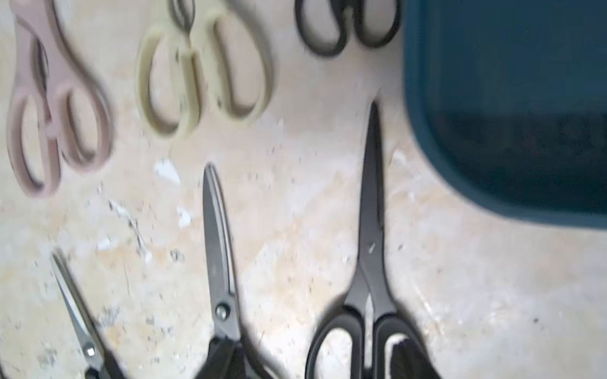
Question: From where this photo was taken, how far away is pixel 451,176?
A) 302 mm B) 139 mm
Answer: B

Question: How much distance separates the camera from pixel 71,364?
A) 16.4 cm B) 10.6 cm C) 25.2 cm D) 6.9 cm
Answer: C

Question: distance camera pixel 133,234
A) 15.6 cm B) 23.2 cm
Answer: B

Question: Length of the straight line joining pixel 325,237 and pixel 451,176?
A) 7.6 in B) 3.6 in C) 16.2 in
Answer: B

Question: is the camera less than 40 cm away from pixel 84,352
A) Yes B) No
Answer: A

